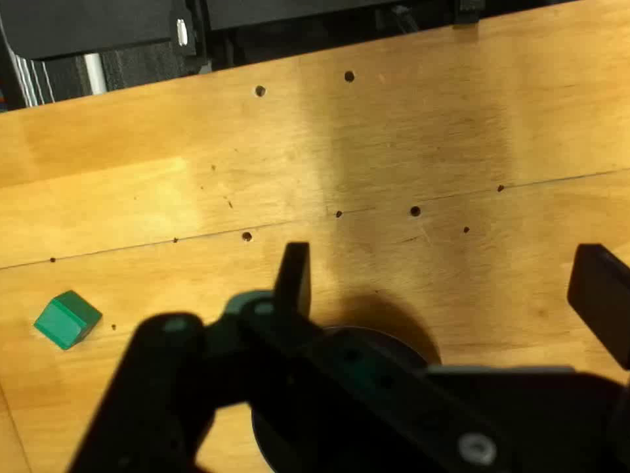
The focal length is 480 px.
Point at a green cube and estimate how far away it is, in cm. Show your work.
Location: (67, 320)
Edge pixels: (51, 339), (83, 300)
Apparent size = sqrt((83 - 51)^2 + (339 - 300)^2) = 50 px
True size ≈ 4.5 cm
Distance from the camera = focal length * true size / apparent size = 480 * 4.5 / 50 = 43.2 cm
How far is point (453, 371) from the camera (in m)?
0.10
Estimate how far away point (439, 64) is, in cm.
39.9
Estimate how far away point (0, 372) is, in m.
0.48
